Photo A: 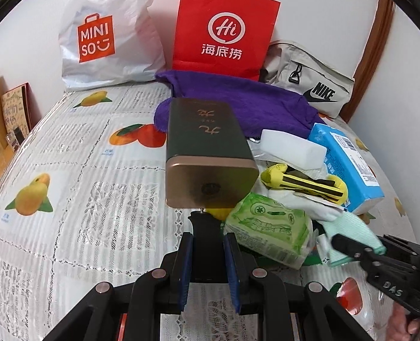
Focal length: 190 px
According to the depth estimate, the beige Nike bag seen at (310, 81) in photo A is 42.7 cm from the camera.
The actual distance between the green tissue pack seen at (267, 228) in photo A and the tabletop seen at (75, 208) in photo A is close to 18.7 cm.
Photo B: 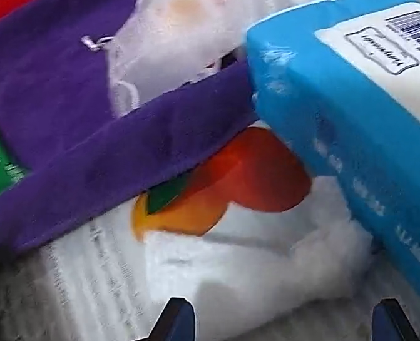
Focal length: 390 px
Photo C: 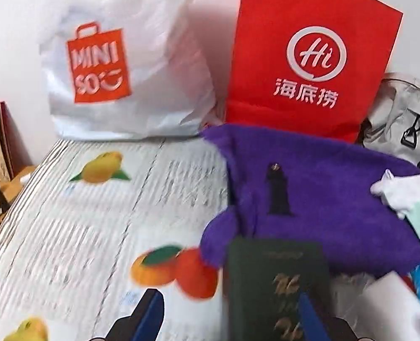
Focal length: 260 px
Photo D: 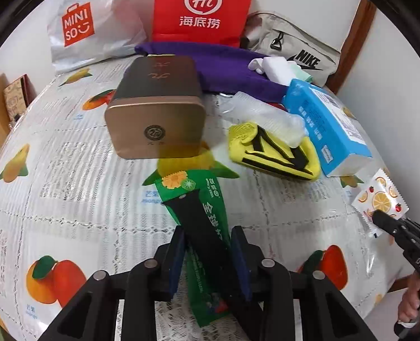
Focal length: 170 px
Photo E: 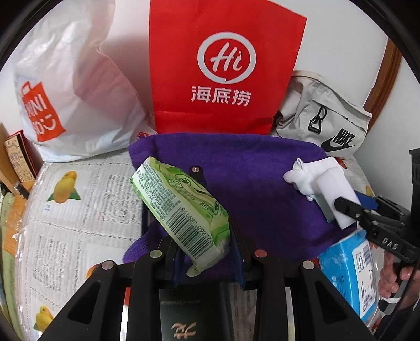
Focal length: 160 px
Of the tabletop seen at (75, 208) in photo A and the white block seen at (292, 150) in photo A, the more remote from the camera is the white block.
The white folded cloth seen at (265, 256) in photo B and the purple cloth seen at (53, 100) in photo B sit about 17.3 cm from each other.
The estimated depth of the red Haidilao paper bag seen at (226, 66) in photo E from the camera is 18.9 cm.
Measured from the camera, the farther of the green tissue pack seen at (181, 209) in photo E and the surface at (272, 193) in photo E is the surface at (272, 193) in photo E.
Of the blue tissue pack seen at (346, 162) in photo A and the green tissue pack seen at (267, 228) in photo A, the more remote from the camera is the blue tissue pack.
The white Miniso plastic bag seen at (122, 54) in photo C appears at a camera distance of 26.0 cm.
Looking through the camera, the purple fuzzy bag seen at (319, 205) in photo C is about 30.0 cm away.
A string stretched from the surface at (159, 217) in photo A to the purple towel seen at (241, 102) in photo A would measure 30.6 cm.
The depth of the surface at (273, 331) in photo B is 13.3 cm.
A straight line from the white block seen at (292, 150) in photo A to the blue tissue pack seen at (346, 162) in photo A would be 10.3 cm long.
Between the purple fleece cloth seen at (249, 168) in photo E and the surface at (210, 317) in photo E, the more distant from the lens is the purple fleece cloth seen at (249, 168) in photo E.
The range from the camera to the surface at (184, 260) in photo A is 8.4 cm.
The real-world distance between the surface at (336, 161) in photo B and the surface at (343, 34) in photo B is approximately 5.0 cm.
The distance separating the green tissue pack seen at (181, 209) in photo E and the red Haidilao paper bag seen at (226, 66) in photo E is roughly 21.3 cm.
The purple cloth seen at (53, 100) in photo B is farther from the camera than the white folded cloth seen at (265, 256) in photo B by 9.0 cm.
